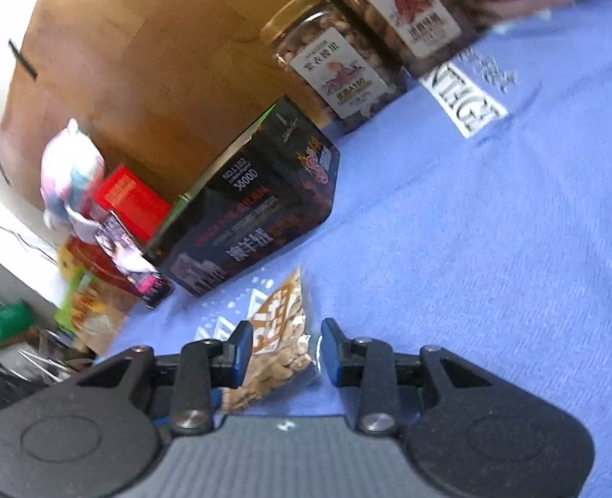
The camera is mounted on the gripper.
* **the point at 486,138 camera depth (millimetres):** 154
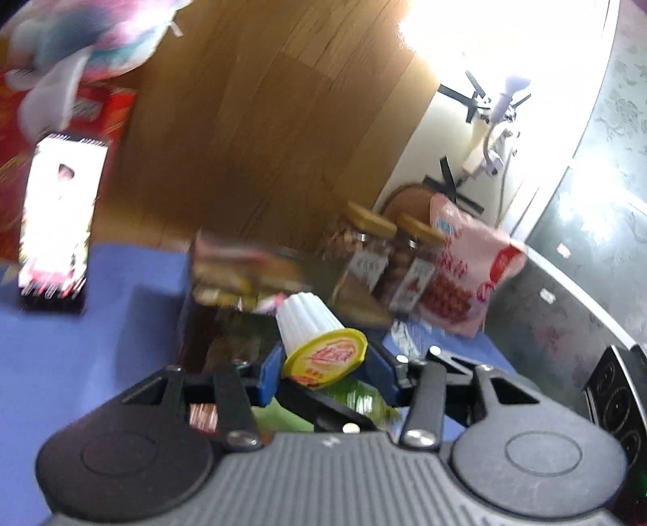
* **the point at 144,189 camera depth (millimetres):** 337
